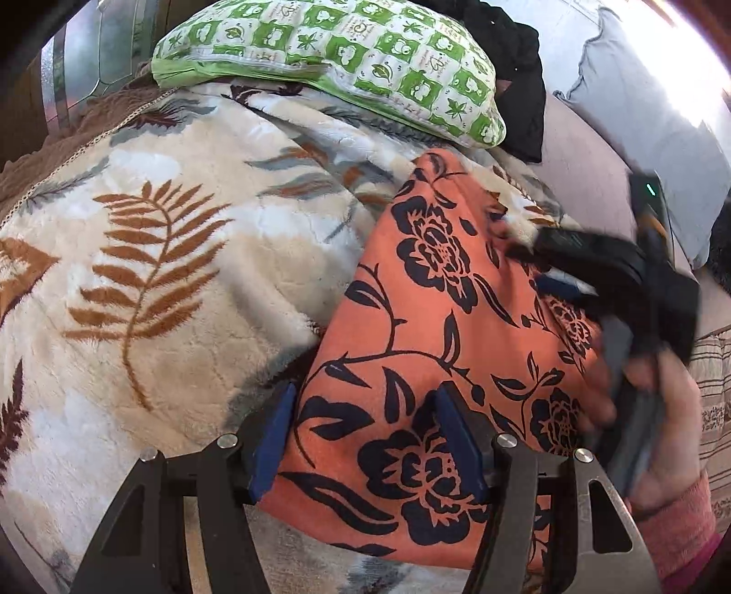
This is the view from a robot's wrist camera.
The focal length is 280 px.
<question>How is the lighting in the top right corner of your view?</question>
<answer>Very bright and overexposed</answer>
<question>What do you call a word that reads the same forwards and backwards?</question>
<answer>It is called a palindrome.</answer>
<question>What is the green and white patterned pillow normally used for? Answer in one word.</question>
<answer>Sleeping</answer>
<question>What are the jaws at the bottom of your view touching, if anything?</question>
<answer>They appear to be touching or right over the orange fabric with dark flowers.</answer>
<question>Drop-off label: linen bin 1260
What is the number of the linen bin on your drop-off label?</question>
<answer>The linen bin number is 1260.</answer>
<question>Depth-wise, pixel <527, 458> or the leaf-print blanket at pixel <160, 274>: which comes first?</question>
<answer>In the depth comparison of pixel <527, 458> and the leaf-print blanket at pixel <160, 274>, the closer one is pixel <527, 458>.</answer>
